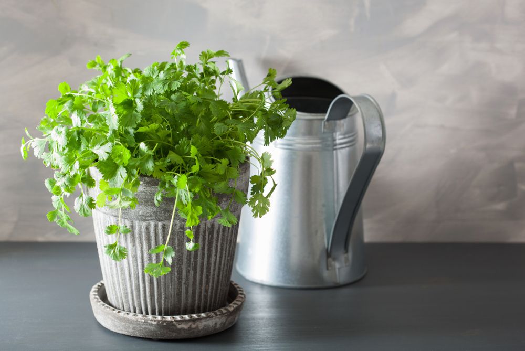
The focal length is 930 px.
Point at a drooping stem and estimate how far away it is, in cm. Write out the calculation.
Location: (171, 223)
Edge pixels: (163, 259), (178, 188)
Span in the image = sqrt((178 - 163)^2 + (259 - 188)^2) = 73 px
True span: about 6.0 cm
Depth = focal length * true span / span in the image = 930 * 6.0 / 73 = 76.4 cm
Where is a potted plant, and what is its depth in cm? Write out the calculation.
Location: (162, 173)
Edge pixels: (160, 314), (179, 43)
Span in the image = sqrt((179 - 160)^2 + (314 - 43)^2) = 272 px
True span: about 23.2 cm
Depth = focal length * true span / span in the image = 930 * 23.2 / 272 = 79.3 cm
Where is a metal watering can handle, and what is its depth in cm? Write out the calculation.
Location: (362, 166)
Edge pixels: (342, 254), (367, 95)
Span in the image = sqrt((367 - 342)^2 + (254 - 95)^2) = 161 px
True span: about 15.5 cm
Depth = focal length * true span / span in the image = 930 * 15.5 / 161 = 89.5 cm
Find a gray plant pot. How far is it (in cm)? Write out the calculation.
Location: (187, 266)
Edge pixels: (98, 248), (232, 263)
Span in the image = sqrt((232 - 98)^2 + (263 - 248)^2) = 135 px
True span: about 11.9 cm
Depth = focal length * true span / span in the image = 930 * 11.9 / 135 = 82.0 cm
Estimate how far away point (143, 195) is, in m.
0.78
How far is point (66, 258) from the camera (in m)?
1.04
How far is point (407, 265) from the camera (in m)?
1.06
